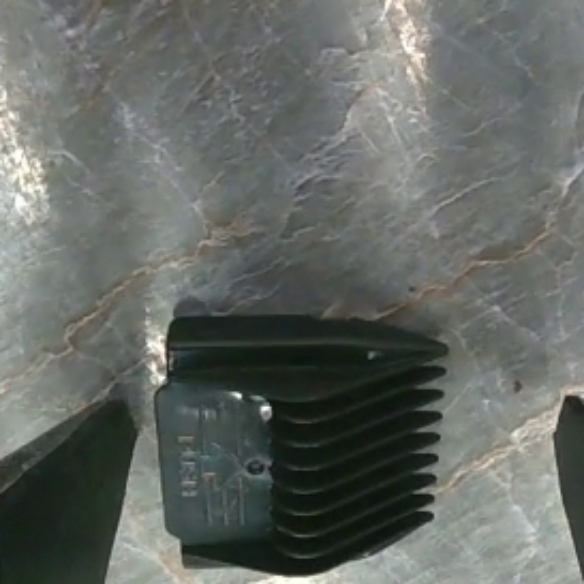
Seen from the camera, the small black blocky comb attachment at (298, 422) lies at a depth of 5 inches.
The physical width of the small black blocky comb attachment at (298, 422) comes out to 2 inches.
